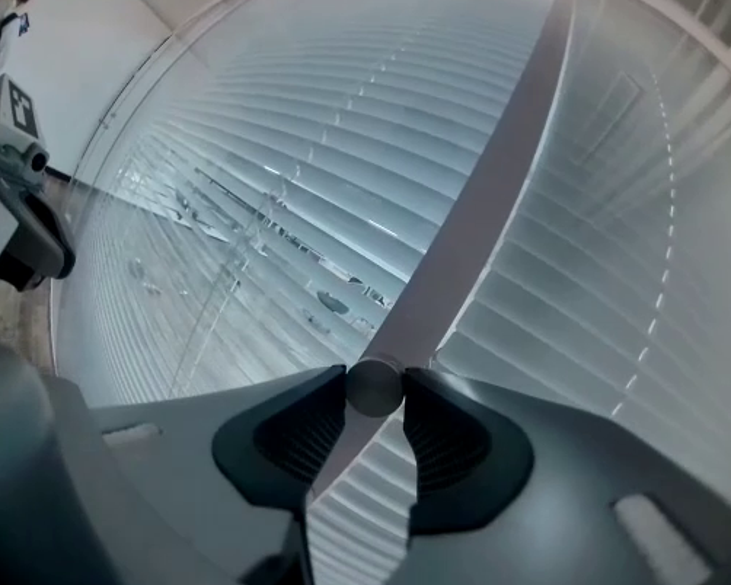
Which of the surface at (370, 281) and the surface at (229, 242) is the camera farther from? the surface at (229, 242)
Between the surface at (545, 235) and the surface at (302, 344), which is further from where the shot was taken? the surface at (302, 344)
The surface at (503, 329) or the surface at (323, 255), farther from camera? the surface at (323, 255)
From the camera, how far is the surface at (530, 112)? Report lengths in centimetres. 11.3 centimeters
dist the surface at (530, 112) to the surface at (229, 242)? Report lengths in centimetres. 30.4 centimeters
Taking depth into account, what's the distance between the surface at (302, 344) and the surface at (503, 329)? Report lengths in centimetres. 14.0 centimeters
how far is it the surface at (545, 235) to the surface at (323, 255)
Report lengths in centimetres. 15.9 centimeters
